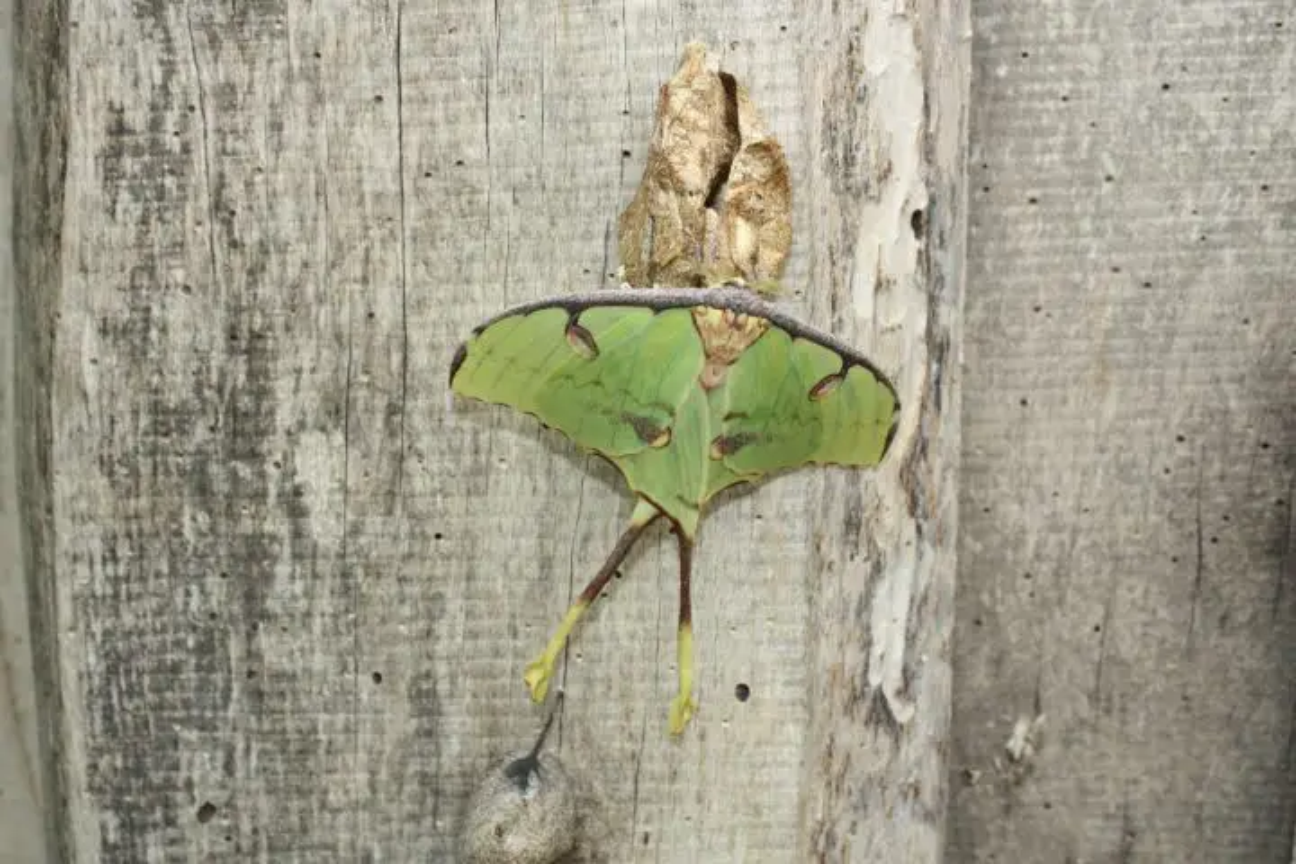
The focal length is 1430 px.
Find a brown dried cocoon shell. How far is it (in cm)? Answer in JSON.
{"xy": [708, 188], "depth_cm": 37.0}
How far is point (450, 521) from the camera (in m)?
0.40
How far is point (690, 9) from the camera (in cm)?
38.2
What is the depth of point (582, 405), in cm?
37.3
